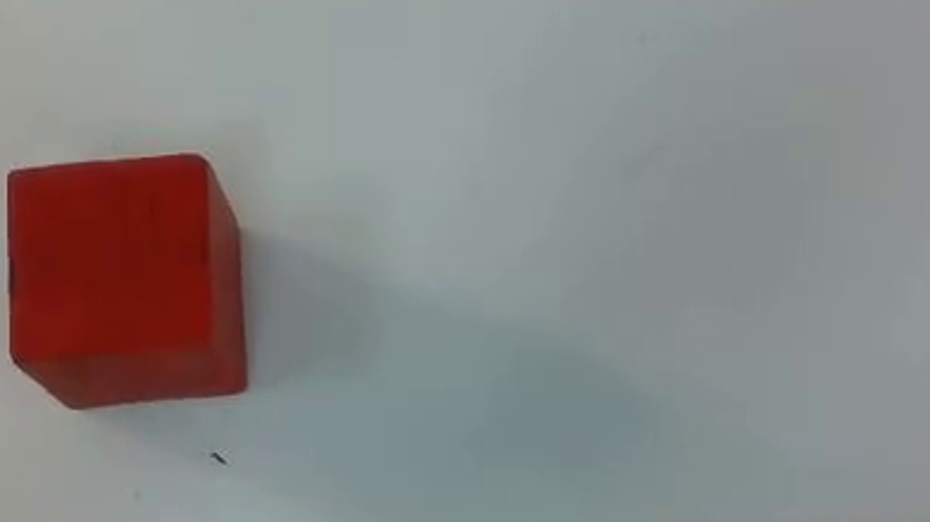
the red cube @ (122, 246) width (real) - 58 millimeters.
